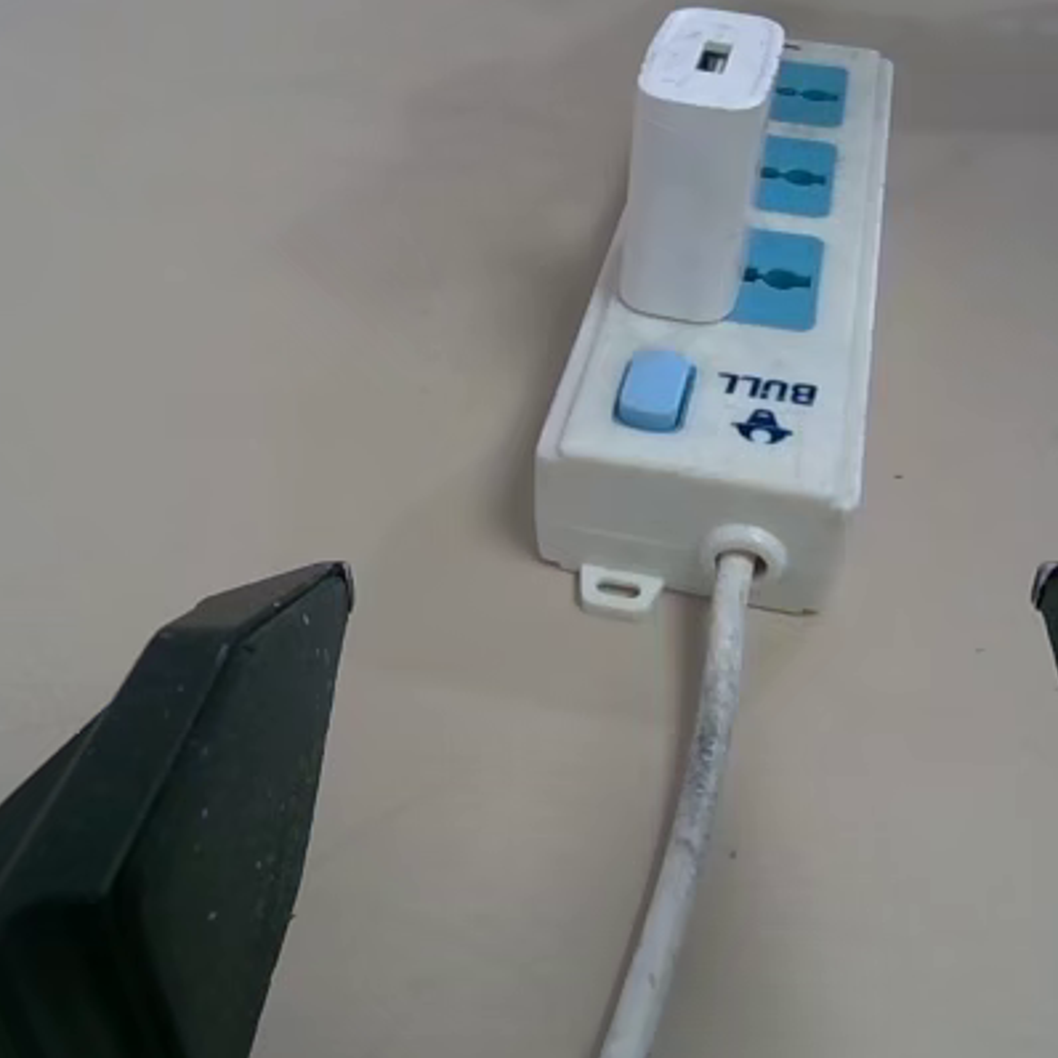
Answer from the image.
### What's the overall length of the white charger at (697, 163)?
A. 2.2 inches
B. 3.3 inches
A

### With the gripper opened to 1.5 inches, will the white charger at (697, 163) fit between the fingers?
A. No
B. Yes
B

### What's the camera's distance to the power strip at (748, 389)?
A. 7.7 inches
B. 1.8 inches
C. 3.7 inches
A

